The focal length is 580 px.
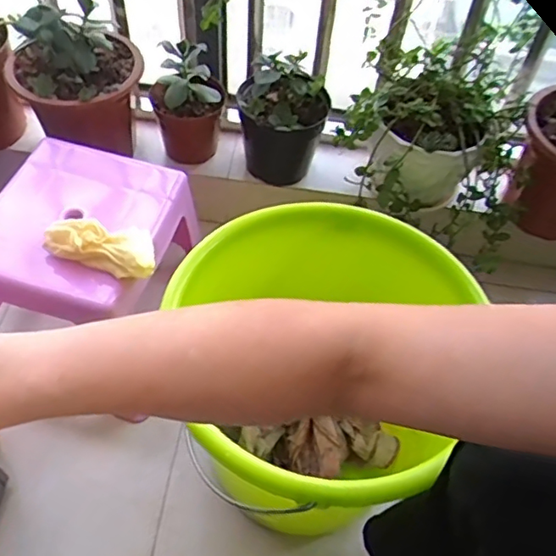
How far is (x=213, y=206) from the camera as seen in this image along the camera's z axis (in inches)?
38.63

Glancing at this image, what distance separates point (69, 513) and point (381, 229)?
506mm

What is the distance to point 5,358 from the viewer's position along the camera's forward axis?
30.6 centimetres

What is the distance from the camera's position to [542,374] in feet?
0.921

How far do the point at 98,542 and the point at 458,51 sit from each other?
32.13 inches

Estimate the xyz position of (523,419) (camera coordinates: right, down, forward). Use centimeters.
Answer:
(12.2, 7.1, 28.7)

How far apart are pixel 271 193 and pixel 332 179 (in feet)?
0.569

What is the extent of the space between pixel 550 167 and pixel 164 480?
2.179 feet

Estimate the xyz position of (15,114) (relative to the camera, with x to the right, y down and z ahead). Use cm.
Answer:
(-42.5, -26.4, 93.4)

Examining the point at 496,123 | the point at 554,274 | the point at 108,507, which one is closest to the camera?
the point at 108,507

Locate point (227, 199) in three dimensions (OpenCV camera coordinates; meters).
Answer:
(-0.084, -0.131, 0.960)

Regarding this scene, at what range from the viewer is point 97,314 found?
64.1cm

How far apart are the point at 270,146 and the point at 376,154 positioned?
0.512 ft

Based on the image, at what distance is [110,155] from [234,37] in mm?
267

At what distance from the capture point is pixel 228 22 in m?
0.864

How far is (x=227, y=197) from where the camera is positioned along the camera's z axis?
958 millimetres

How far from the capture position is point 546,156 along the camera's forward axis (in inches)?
30.83

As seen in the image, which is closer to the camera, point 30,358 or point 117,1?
point 30,358

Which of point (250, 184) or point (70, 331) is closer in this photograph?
point (70, 331)

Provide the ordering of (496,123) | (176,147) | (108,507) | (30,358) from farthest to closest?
1. (176,147)
2. (496,123)
3. (108,507)
4. (30,358)

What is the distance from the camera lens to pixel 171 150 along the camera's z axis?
3.023ft

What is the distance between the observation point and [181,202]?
0.758m

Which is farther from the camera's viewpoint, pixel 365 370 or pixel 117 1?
pixel 117 1
